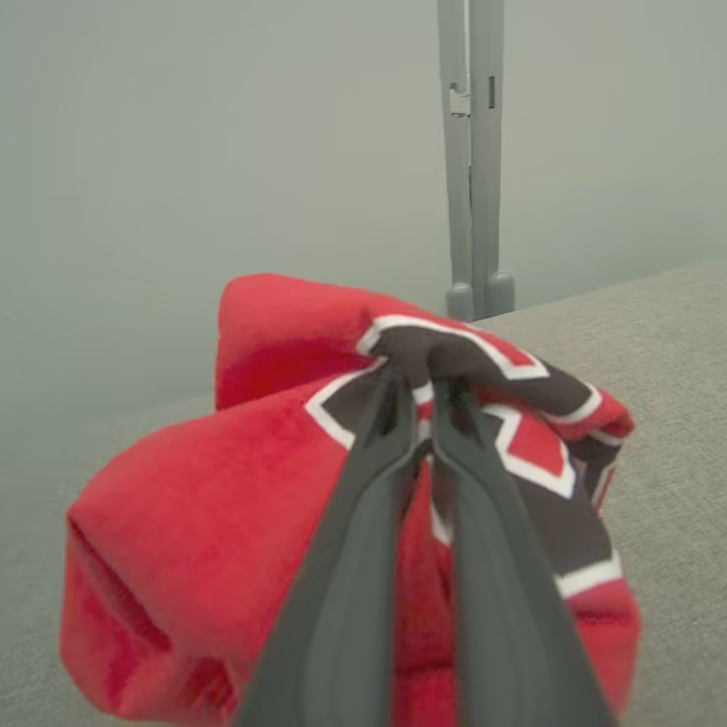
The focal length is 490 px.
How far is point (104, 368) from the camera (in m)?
0.622
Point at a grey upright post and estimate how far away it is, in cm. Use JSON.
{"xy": [482, 150], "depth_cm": 61.0}
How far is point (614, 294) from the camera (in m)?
0.432
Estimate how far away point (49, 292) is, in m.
0.550
